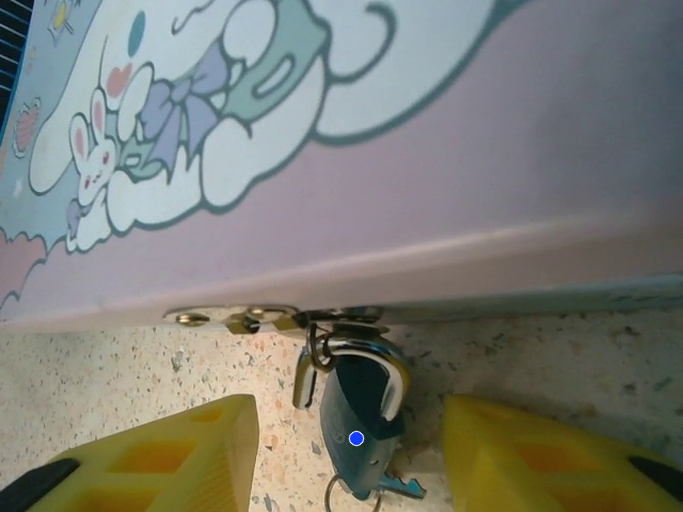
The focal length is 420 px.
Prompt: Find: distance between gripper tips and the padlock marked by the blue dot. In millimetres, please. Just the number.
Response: 6

